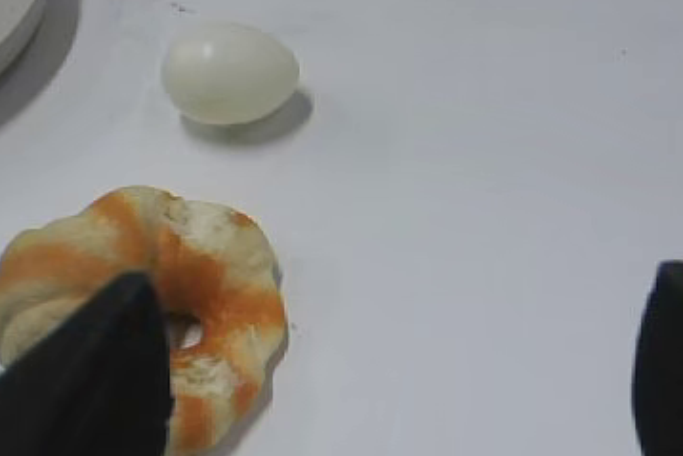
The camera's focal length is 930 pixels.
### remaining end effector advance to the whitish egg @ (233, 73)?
Estimated 10.8 inches.

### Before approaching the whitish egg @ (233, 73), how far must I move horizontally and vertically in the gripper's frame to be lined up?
Go 2.7 inches to the left and 2.4 inches down.

